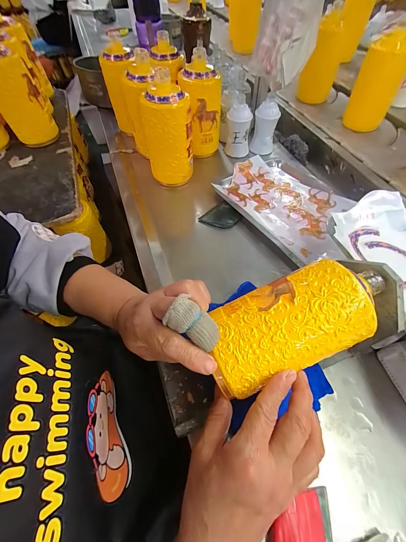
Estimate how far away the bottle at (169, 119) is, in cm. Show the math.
Opposite edges: (161, 66), (173, 186)
Actual span ≈ 23.2 cm
Apparent span = √((173 − 161)² + (186 − 66)²) = 121 px
Focal length ≈ 240 px
Depth = focal length × actual span / apparent span = 240 × 23.2 / 121 = 46.0 cm
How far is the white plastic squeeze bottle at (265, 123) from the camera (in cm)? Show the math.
Opposite edges: (273, 92), (258, 154)
Actual span ≈ 15.1 cm
Apparent span = √((273 − 258)² + (154 − 92)²) = 64 px
Depth = focal length × actual span / apparent span = 240 × 15.1 / 64 = 56.6 cm
